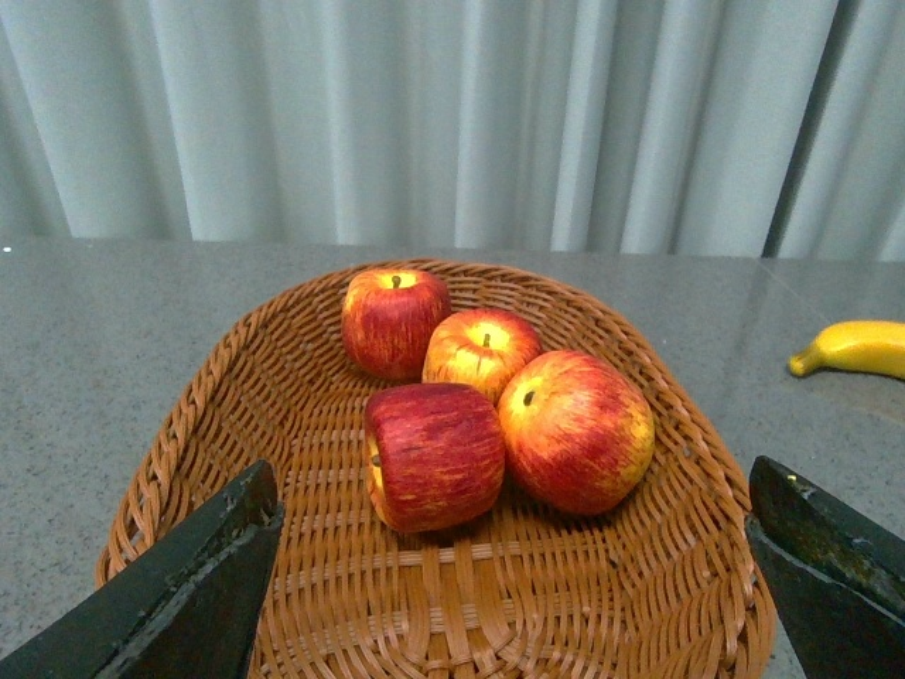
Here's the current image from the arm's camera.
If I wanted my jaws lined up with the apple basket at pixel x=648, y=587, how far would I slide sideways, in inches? 2.7 right
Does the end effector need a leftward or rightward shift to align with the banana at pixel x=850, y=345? right
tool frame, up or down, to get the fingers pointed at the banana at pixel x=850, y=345 down
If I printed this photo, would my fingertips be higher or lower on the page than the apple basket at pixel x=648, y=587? higher
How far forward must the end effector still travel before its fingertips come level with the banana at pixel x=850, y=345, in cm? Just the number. 27.8
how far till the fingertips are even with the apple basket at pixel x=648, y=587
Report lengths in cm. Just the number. 6.8
